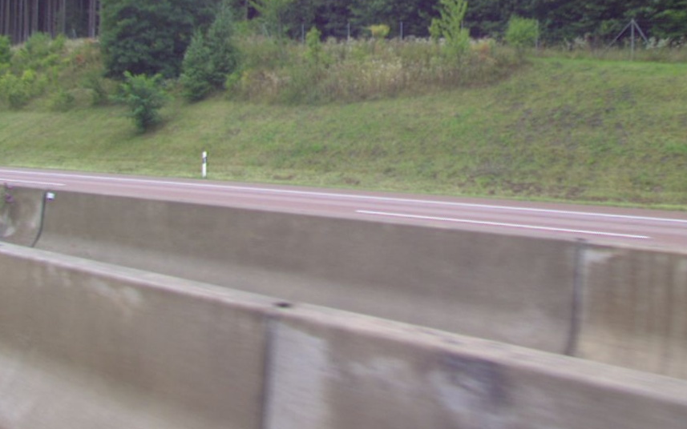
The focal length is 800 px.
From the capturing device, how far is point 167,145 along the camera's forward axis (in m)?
43.6

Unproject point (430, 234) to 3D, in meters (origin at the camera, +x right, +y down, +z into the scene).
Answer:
(1.33, 0.28, 12.33)

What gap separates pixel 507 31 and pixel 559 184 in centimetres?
1370

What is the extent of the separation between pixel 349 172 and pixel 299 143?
557cm

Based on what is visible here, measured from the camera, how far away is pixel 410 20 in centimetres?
4875

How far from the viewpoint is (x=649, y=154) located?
85.4 feet

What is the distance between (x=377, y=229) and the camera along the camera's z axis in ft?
42.1

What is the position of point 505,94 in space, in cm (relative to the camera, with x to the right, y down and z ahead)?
(708, -505, 3447)

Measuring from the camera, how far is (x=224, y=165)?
37.8m

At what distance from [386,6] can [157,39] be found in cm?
1619

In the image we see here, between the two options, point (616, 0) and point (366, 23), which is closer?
point (616, 0)

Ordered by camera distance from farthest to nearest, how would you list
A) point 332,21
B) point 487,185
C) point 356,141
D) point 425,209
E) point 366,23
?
1. point 332,21
2. point 366,23
3. point 356,141
4. point 487,185
5. point 425,209

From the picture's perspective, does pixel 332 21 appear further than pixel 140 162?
Yes

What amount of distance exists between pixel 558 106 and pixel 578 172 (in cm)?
574

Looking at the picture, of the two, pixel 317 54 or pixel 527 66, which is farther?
pixel 317 54

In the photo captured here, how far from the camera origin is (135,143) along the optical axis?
150 ft

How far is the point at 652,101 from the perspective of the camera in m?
29.2

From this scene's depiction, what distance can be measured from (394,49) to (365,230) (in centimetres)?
3208

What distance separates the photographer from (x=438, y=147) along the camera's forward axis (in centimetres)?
3176

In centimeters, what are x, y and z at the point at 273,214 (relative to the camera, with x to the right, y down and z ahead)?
(-132, -3, 1530)

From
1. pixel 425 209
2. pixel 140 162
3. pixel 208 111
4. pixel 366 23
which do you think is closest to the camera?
pixel 425 209

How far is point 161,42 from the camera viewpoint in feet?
178

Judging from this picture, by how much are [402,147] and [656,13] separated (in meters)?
14.7
